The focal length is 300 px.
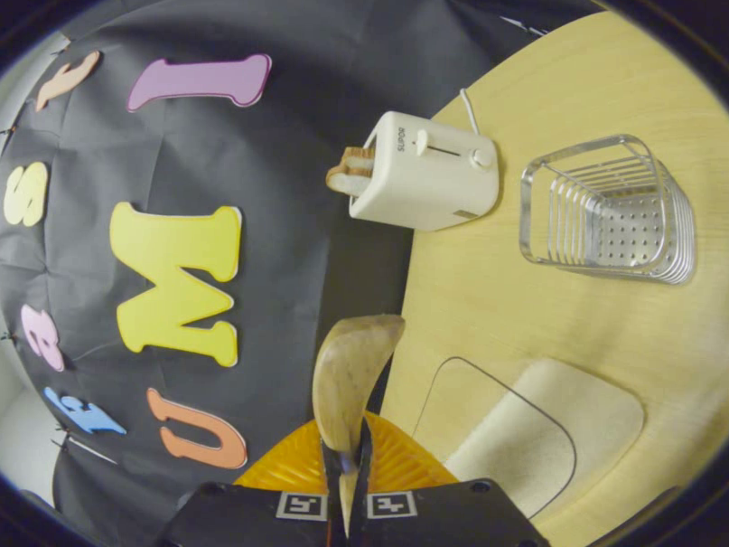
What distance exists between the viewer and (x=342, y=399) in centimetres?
10.1

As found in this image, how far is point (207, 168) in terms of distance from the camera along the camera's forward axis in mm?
452

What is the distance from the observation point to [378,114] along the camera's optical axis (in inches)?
21.30

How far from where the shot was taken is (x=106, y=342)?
470 mm

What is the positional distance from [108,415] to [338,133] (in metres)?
0.989

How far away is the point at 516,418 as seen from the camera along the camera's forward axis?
26.4cm

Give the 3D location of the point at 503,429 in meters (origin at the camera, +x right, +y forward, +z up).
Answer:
(0.169, 0.274, -0.198)

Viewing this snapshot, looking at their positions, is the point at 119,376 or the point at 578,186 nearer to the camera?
the point at 578,186

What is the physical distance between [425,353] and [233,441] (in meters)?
0.540

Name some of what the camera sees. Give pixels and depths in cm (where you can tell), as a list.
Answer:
- white toaster (422, 171): 33.1 cm
- rice container (535, 433): 22.6 cm
- spoon (354, 365): 10.4 cm
- wire chopstick holder (607, 207)

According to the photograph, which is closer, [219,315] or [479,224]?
[479,224]

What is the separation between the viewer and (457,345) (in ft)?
1.401

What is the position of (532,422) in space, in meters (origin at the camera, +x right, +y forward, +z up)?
(0.183, 0.237, -0.168)

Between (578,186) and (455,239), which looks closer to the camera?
(578,186)

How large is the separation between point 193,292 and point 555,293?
580mm

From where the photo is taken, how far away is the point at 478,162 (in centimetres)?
34.3

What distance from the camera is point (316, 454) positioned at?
0.092 meters

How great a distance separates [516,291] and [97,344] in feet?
2.762
